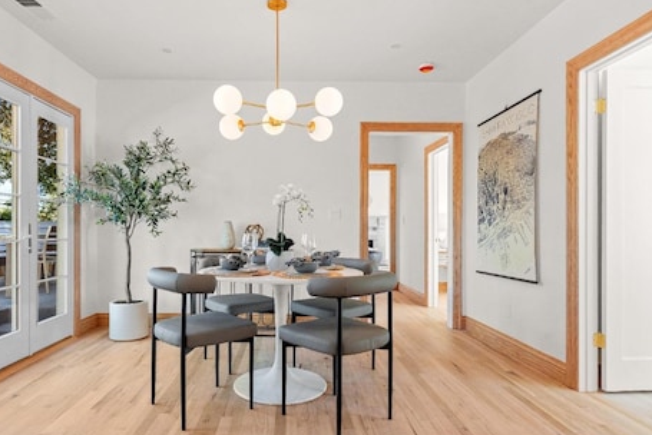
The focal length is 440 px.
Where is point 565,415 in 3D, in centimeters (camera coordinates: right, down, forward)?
(136, 114, 258)

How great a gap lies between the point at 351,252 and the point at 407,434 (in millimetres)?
2624

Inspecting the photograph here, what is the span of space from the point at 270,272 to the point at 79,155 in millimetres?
2796

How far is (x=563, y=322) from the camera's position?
124 inches

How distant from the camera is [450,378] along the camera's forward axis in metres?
3.18

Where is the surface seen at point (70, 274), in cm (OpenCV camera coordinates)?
(-245, 54, 399)

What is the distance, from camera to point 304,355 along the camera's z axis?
362 cm

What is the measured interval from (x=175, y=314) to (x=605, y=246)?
3.94 m

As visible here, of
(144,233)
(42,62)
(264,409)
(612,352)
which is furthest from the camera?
(144,233)

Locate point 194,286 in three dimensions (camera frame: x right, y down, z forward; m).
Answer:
(-0.69, 0.36, 2.21)

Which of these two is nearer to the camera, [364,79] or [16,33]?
[16,33]

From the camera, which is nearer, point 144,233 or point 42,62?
point 42,62

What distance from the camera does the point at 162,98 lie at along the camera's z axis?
4610mm

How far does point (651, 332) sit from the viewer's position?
299 cm

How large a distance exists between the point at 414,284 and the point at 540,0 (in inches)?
166

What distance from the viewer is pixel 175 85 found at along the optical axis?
182 inches

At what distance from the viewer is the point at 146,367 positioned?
127 inches

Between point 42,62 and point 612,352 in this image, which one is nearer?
point 612,352

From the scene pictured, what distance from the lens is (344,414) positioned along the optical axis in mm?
2489

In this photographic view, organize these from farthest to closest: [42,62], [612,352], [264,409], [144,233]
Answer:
[144,233]
[42,62]
[612,352]
[264,409]

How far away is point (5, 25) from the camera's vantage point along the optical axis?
10.1ft

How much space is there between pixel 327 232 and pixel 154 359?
261 centimetres

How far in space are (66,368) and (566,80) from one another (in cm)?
416
